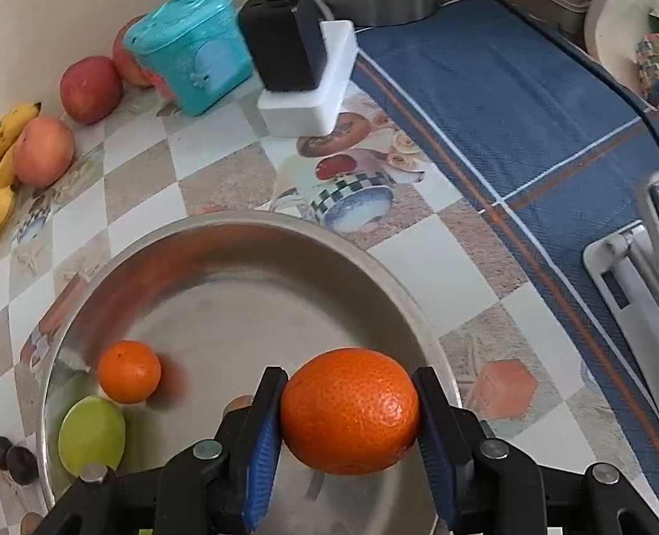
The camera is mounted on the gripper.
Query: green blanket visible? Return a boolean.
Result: False
